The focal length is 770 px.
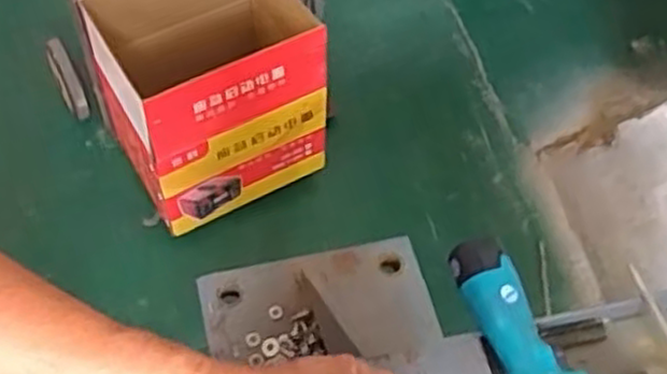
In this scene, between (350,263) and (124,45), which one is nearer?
(350,263)

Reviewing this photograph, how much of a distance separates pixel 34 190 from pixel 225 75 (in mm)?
730

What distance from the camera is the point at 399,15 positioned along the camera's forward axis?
201.0 cm

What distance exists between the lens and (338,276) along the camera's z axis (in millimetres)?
719

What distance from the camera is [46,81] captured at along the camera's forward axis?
1748 millimetres

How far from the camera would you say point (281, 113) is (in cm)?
144.2

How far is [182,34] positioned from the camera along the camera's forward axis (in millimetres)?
1566

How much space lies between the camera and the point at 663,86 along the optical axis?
186.7 centimetres

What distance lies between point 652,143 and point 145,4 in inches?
41.42

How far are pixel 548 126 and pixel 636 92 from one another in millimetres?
232

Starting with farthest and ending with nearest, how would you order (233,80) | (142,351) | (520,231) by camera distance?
(520,231) → (233,80) → (142,351)

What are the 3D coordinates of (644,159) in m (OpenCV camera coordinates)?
(0.622, -0.055, 1.636)

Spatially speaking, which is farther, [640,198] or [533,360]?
[640,198]

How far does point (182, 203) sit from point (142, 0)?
405 millimetres

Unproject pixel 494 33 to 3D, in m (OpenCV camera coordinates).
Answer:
(0.422, -0.408, 2.117)

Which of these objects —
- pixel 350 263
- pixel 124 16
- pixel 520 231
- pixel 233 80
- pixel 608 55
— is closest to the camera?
pixel 350 263

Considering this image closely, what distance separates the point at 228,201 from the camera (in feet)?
5.093

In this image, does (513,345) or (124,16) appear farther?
(124,16)

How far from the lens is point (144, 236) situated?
1671 mm

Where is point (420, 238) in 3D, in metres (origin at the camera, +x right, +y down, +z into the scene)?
(0.184, 0.111, 1.702)

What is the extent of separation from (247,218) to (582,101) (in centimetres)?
82.8

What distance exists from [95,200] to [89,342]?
4.621 ft

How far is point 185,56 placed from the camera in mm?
1600
